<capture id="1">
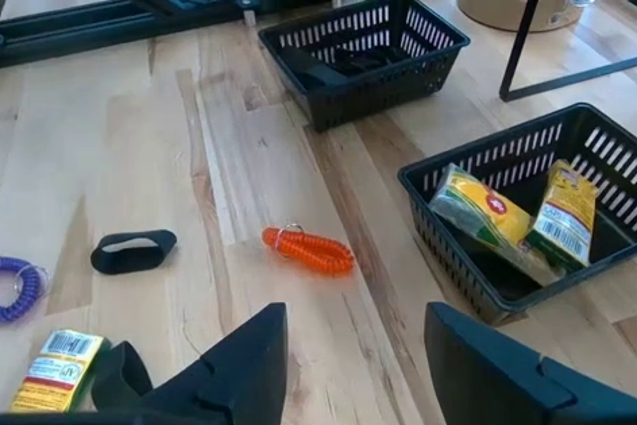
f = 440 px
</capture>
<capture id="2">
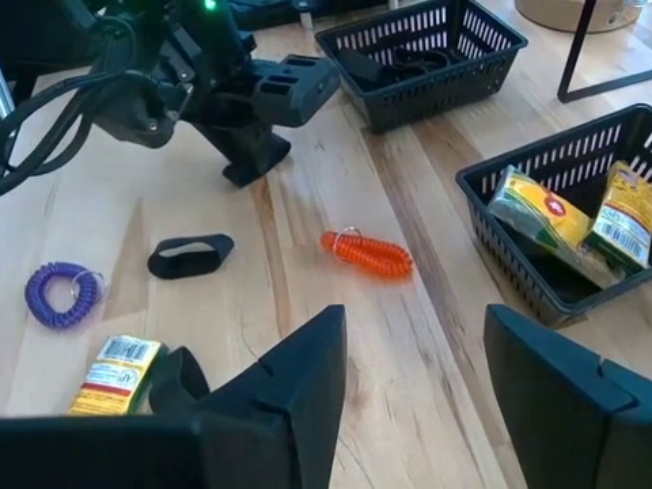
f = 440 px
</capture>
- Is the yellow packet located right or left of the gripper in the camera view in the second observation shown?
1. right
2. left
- 2. left
